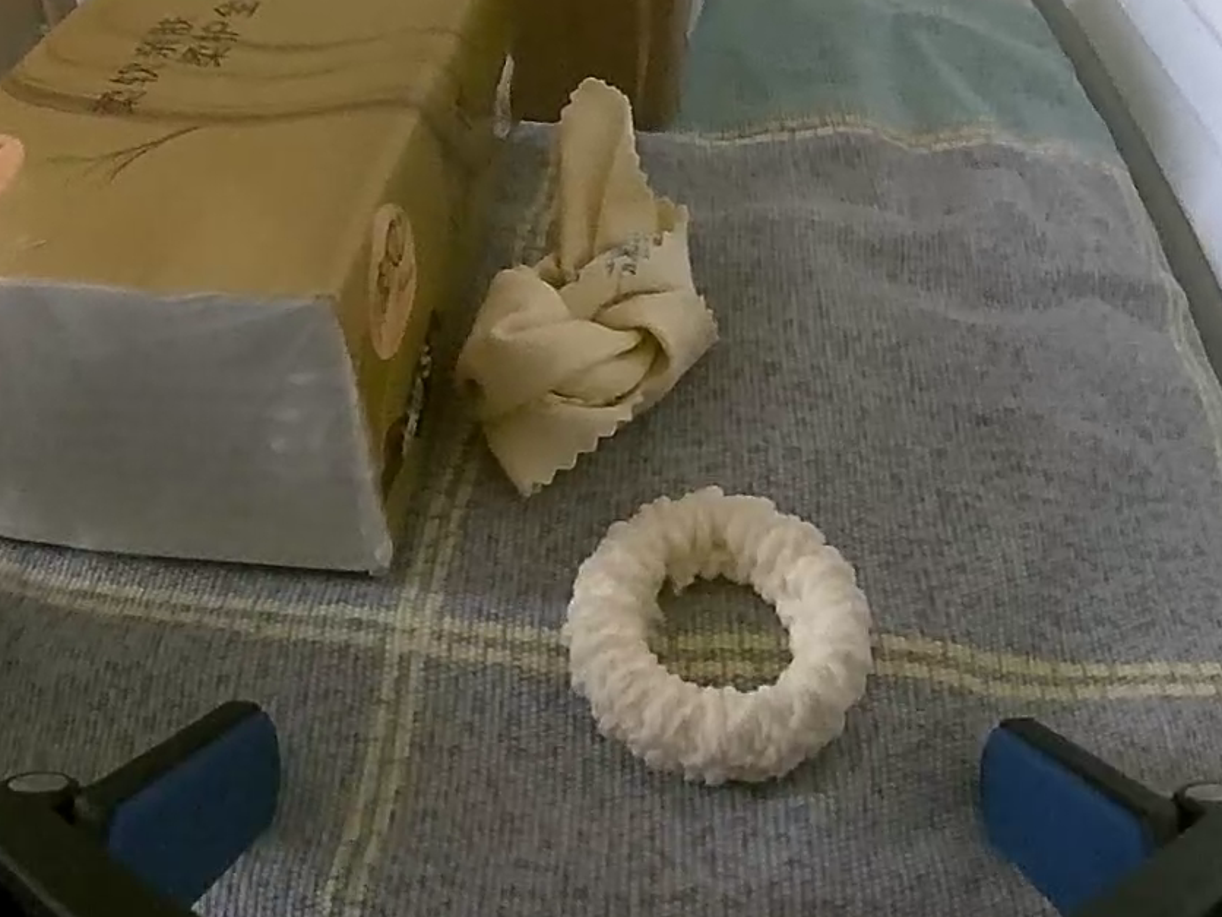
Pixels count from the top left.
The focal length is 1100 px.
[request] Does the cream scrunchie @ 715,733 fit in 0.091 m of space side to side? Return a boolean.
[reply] True
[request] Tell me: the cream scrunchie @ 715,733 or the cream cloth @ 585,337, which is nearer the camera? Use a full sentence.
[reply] Of the cream scrunchie @ 715,733 and the cream cloth @ 585,337, the camera is closer to the cream scrunchie.
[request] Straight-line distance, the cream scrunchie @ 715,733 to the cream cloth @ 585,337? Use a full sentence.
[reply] In the real scene, the cream scrunchie @ 715,733 and the cream cloth @ 585,337 are separated by 0.07 m, point to point.
